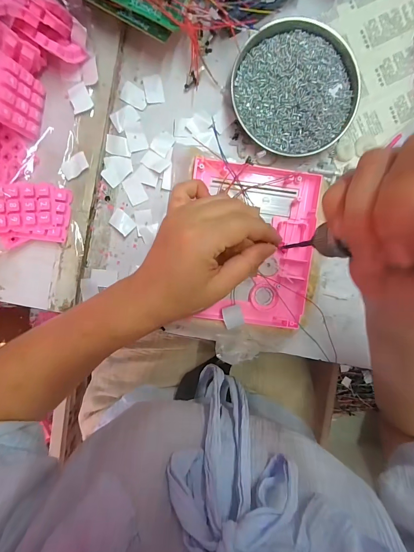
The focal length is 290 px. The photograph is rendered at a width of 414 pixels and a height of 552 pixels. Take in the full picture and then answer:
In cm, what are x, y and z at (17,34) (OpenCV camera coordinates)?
(-17.3, -22.1, 26.9)

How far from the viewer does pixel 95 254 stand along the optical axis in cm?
34.1

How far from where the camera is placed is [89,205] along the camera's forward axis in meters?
0.325

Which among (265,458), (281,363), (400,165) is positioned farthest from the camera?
(281,363)

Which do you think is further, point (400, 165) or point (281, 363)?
point (281, 363)

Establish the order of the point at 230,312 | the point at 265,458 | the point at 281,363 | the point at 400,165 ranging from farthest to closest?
the point at 281,363, the point at 230,312, the point at 265,458, the point at 400,165

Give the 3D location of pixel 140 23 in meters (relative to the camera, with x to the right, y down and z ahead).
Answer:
(-0.064, -0.243, 0.283)

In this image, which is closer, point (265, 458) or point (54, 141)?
point (265, 458)

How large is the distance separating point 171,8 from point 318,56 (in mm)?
159

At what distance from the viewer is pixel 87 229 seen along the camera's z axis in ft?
1.079

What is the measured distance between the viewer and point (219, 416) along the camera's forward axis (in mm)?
284

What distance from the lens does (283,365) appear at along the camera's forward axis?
17.44 inches

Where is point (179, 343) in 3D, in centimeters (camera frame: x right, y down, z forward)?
(-3.8, 9.4, 41.1)

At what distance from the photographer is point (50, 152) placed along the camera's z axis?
317mm

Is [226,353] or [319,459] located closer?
[319,459]

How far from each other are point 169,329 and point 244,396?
0.112 meters

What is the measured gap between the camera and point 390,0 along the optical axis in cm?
32.9

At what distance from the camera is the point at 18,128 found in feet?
0.947

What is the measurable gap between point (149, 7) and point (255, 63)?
0.386 ft

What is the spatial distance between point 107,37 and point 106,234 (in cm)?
20.5

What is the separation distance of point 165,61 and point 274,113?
133mm

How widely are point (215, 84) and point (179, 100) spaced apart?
0.145 feet

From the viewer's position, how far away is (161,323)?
243mm
